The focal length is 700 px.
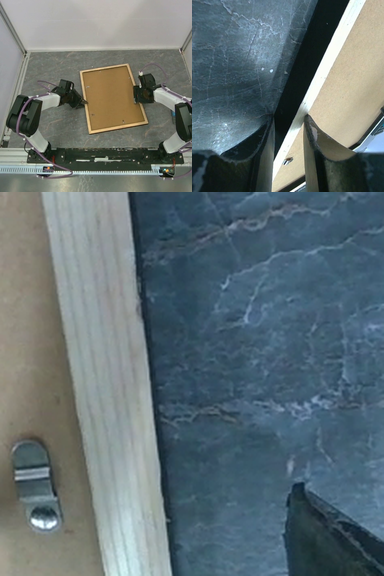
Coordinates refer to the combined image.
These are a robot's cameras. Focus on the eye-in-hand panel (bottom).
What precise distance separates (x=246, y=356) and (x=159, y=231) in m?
0.032

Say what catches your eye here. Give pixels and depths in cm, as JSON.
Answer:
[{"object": "small metal turn clip", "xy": [34, 482], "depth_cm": 15.4}, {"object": "rail", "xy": [94, 280], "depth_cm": 13.5}]

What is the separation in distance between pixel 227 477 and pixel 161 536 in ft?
0.068

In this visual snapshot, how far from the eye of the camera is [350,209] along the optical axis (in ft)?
0.464

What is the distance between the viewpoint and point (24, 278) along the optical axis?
13.9 cm

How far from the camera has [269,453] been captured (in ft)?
0.524

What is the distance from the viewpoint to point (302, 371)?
0.153m

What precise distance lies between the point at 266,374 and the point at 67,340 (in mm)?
43

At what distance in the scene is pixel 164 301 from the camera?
146mm

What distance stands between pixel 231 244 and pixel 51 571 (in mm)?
87

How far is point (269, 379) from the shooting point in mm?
153

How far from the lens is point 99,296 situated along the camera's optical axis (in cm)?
13.6

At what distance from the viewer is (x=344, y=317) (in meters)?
0.149

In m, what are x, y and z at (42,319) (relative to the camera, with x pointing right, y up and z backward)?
(-0.030, 0.013, -0.142)

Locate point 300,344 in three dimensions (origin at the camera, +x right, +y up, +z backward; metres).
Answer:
(0.023, 0.008, -0.151)
